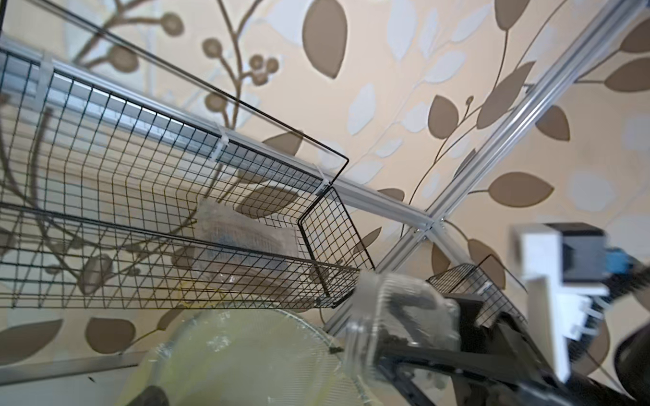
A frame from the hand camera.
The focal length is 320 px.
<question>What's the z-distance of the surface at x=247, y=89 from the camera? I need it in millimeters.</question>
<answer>~373 mm.</answer>
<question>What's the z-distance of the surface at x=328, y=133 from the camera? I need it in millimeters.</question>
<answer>~469 mm.</answer>
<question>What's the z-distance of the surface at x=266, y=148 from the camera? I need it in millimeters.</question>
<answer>~417 mm.</answer>
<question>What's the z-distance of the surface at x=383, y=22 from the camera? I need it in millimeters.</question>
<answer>~404 mm.</answer>
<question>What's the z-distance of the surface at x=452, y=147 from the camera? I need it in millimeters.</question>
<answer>~644 mm.</answer>
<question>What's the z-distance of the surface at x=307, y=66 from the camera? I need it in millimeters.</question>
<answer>~391 mm.</answer>
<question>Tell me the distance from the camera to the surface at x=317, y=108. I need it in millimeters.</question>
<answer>~434 mm.</answer>
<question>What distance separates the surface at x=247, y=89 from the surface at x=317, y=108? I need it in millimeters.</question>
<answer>~98 mm.</answer>
